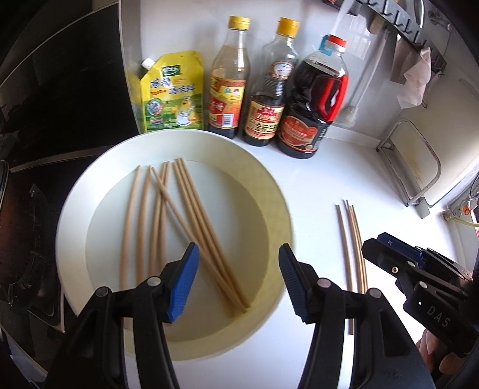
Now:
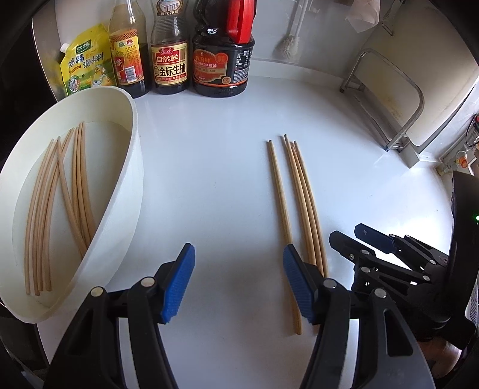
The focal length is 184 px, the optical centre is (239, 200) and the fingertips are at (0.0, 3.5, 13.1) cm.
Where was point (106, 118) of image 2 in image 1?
[212, 163]
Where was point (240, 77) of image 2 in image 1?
[317, 145]
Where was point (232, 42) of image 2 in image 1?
[322, 119]
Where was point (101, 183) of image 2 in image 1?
[227, 227]
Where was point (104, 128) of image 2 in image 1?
[212, 172]
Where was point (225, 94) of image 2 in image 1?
[302, 156]
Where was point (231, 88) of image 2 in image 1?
[309, 153]
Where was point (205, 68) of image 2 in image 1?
[295, 134]
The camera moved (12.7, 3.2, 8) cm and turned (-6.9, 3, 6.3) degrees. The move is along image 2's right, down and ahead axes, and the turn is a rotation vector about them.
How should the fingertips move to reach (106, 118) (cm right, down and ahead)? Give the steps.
Same point in image 1: (212, 163)
Lens distortion: too large to triangulate
Depth by eye: about 19.3 cm
Right of the camera: about -19.1 cm
Down from the camera: about -11.8 cm
Offset = (right, down, depth) - fingertips = (-19.1, -11.8, 19.3) - (0.0, 3.5, 13.1) = (-19.1, -15.3, 6.2) cm
If I closed now, would that point be between the fingertips? no
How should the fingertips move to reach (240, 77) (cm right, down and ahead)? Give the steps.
Same point in image 1: (317, 145)
Lens distortion: too large to triangulate
Depth by eye: about 25.3 cm
Right of the camera: about 0.3 cm
Down from the camera: about -20.3 cm
Offset = (right, down, depth) - fingertips = (0.3, -20.3, 25.3) - (0.0, 3.5, 13.1) = (0.3, -23.8, 12.2) cm
If I closed now, would that point be between the fingertips? no
